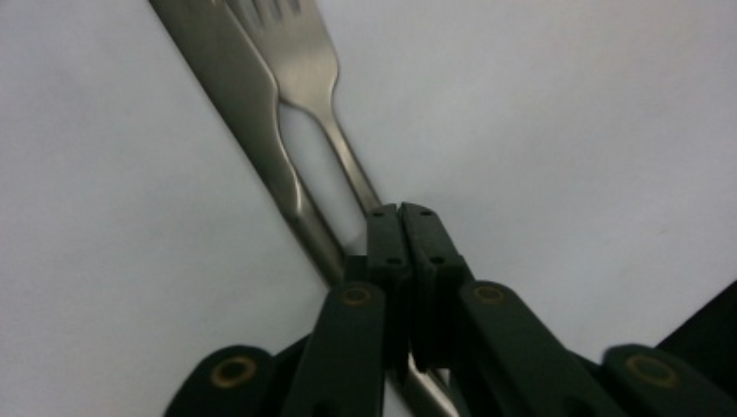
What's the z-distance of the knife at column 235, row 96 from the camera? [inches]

It's about 4.4in away.

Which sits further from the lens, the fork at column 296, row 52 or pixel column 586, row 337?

pixel column 586, row 337

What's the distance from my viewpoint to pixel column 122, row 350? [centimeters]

Maybe 11.5cm.

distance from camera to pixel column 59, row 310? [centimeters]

Approximately 11.1cm.

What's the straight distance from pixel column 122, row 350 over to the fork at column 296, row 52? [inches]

~4.1in

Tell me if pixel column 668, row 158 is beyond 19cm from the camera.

No

